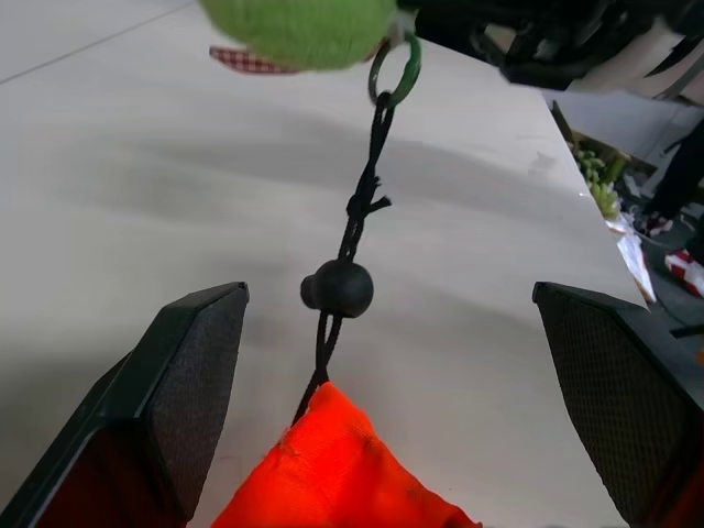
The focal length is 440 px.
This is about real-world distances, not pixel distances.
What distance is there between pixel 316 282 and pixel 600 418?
0.243 feet

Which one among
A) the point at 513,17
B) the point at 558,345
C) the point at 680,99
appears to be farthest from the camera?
the point at 680,99

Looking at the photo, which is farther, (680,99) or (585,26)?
(680,99)

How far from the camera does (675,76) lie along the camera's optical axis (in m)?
0.17

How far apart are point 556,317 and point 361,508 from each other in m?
0.06

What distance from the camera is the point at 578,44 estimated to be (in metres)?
0.15

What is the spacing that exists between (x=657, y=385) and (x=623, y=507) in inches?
0.90

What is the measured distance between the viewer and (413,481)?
0.349ft

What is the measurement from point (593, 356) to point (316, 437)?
2.47 inches

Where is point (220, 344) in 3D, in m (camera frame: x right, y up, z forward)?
(-0.025, -0.015, 0.084)

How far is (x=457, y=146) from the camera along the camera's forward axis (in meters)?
0.35

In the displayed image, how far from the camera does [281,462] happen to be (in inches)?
3.87

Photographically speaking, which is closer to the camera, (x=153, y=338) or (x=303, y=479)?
(x=153, y=338)

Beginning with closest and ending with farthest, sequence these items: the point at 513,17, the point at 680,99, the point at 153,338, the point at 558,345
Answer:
the point at 153,338 < the point at 558,345 < the point at 513,17 < the point at 680,99

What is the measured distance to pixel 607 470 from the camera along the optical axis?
0.241 ft

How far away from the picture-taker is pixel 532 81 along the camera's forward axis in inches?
6.21

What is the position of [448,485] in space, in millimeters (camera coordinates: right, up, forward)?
(31, -70, 137)

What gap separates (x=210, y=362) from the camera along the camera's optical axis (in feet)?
0.26

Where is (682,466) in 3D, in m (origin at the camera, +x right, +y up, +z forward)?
(0.046, -0.028, 0.059)

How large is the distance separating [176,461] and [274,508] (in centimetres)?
3.7

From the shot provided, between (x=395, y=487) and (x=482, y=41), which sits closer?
(x=395, y=487)

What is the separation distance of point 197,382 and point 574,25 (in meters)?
0.16

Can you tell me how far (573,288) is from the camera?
93 mm
